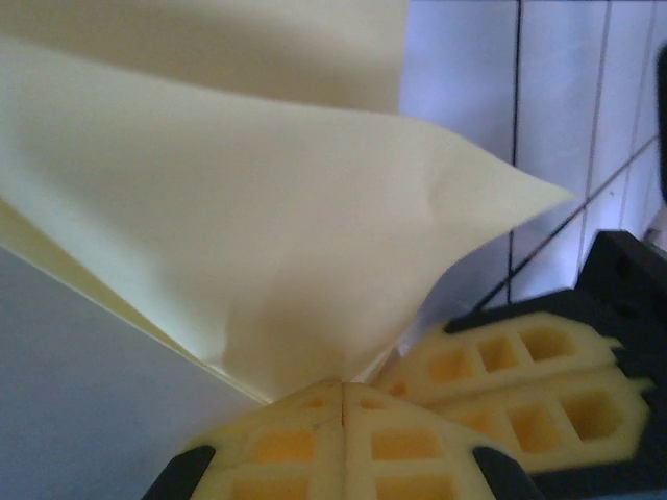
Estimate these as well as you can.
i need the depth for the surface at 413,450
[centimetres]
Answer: Around 7 cm.
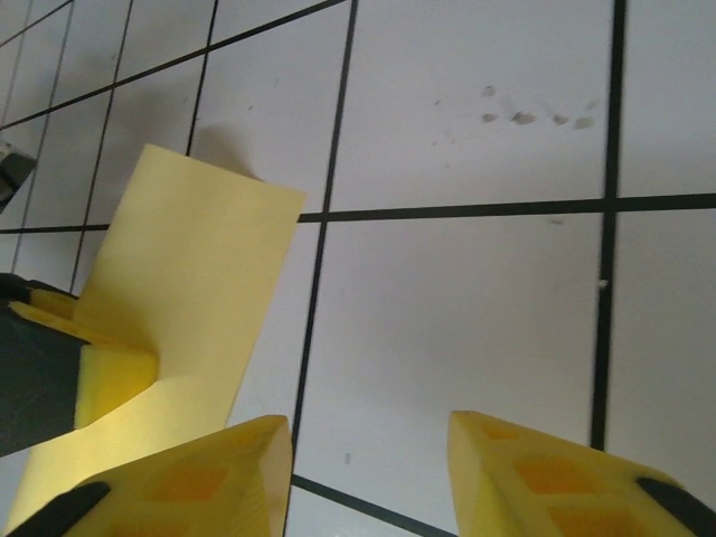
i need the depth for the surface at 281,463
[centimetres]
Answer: Around 9 cm.
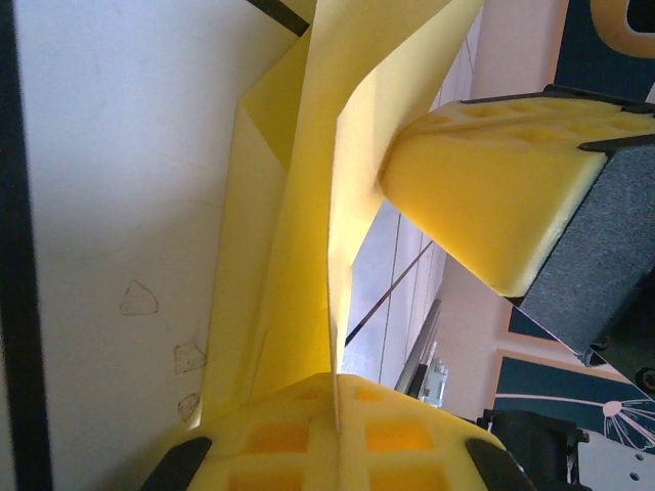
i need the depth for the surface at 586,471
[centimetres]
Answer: Around 32 cm.
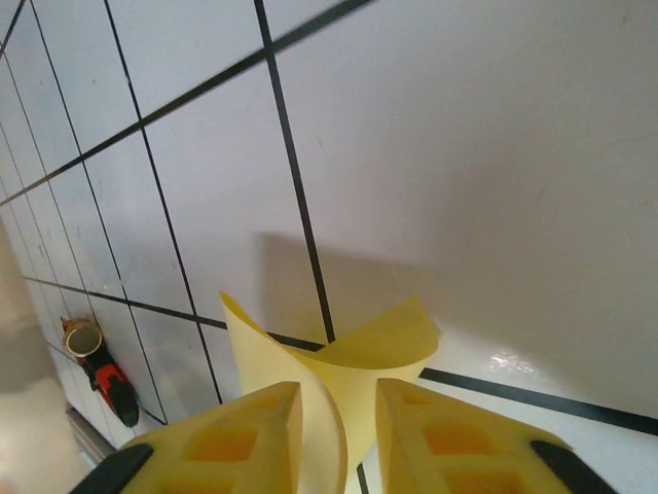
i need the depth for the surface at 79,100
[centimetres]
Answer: Around 24 cm.
